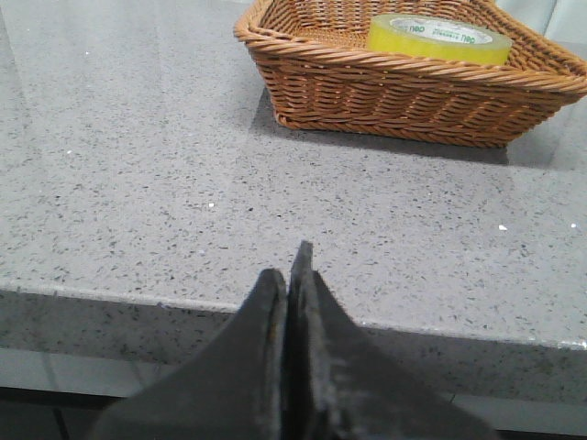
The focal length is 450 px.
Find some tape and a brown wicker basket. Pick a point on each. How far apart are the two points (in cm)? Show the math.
Tape: at (445, 45), depth ≈ 31.2 cm
Brown wicker basket: at (326, 82), depth ≈ 28.7 cm
Difference across the image ≈ 8.9 cm
Depth difference = 31.2 - 28.7 = 2.5 cm
Distance = sqrt(difference across the image^2 + depth difference^2) = sqrt(8.9^2 + 2.5^2) = 9.2 cm
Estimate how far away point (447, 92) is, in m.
0.28
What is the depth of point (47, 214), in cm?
21.8
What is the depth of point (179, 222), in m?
0.22
